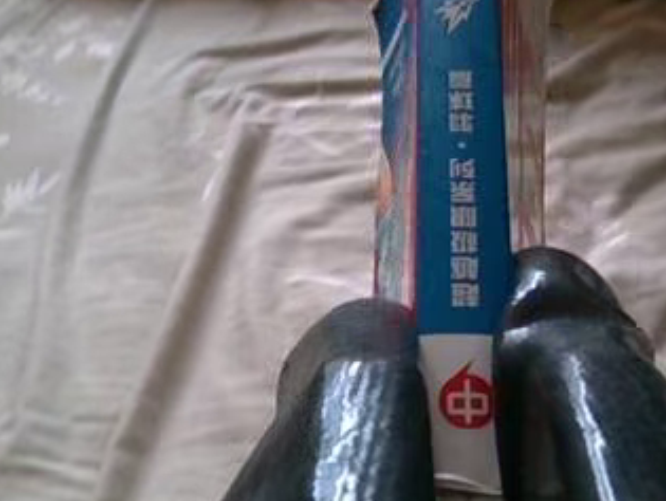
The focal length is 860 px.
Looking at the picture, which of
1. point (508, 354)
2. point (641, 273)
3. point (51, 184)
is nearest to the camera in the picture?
point (508, 354)

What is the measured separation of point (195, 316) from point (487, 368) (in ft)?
1.676

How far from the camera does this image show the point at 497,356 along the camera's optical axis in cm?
8.2

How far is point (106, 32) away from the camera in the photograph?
926 mm

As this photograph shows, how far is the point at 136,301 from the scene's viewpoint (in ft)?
2.003

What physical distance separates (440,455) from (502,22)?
6.4 centimetres

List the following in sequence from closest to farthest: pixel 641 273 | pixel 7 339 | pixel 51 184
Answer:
pixel 641 273
pixel 7 339
pixel 51 184

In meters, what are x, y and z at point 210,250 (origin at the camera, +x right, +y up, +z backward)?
(-0.089, -0.001, -0.629)

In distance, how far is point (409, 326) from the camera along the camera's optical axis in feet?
0.269

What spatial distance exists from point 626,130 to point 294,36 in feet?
1.124

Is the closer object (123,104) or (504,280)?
(504,280)

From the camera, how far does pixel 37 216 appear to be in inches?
28.21

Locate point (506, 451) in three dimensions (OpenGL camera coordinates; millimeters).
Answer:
(16, -19, -78)

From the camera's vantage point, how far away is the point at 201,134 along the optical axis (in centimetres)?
74.1

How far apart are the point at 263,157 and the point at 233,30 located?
0.215 meters

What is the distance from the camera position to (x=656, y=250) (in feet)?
1.702

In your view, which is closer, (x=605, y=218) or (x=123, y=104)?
(x=605, y=218)

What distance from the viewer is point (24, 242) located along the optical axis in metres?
0.695

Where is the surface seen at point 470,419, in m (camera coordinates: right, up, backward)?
(0.013, -0.017, -0.083)

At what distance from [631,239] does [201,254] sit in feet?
0.991

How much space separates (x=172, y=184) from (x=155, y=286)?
0.115m

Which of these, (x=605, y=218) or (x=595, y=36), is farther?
(x=595, y=36)

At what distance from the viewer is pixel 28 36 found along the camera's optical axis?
96.5cm
